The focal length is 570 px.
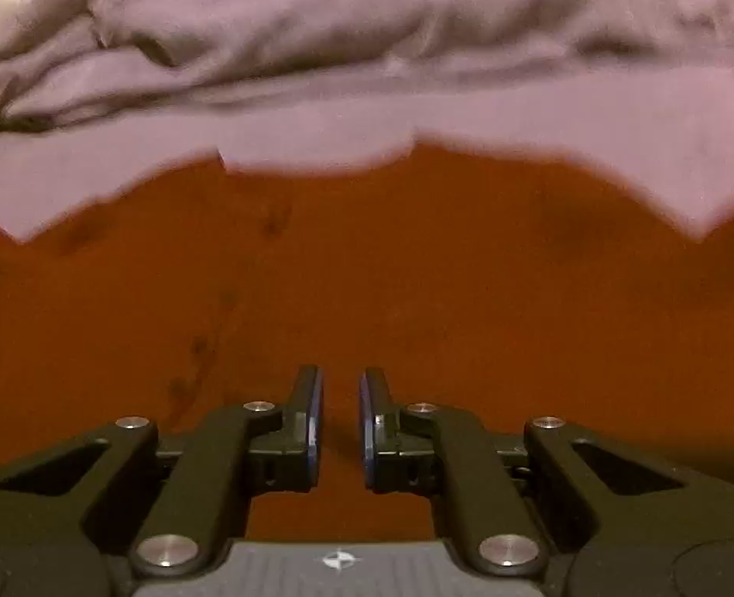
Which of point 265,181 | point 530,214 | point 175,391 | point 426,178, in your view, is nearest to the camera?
point 175,391

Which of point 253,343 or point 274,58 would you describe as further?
point 274,58

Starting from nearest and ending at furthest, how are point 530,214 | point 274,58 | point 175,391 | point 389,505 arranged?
point 389,505, point 175,391, point 530,214, point 274,58

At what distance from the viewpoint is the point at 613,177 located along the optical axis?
1.182 ft

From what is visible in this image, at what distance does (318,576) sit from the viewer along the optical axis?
0.056 m

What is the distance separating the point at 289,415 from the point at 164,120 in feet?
2.029

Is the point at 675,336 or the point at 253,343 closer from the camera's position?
the point at 675,336

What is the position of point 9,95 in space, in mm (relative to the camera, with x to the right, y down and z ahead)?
(-558, -307, 739)

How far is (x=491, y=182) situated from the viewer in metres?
0.379

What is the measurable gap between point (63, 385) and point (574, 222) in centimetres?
32.0

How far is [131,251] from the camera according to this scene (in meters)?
0.415

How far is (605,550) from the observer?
0.058 m

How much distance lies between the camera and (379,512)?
0.224 m

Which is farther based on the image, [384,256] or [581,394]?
[384,256]

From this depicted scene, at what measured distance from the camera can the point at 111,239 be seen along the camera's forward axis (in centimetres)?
43.8

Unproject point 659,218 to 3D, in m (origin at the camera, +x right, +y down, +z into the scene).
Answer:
(0.177, -0.045, 0.315)

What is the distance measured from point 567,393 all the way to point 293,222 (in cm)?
22.6

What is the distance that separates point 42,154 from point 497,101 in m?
0.562

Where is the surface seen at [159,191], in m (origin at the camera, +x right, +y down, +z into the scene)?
(-0.179, -0.091, 0.470)

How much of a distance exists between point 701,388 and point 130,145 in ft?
1.961

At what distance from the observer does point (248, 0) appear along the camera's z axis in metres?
0.617

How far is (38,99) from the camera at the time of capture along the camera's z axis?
727 mm

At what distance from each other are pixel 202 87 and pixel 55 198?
22.4 cm
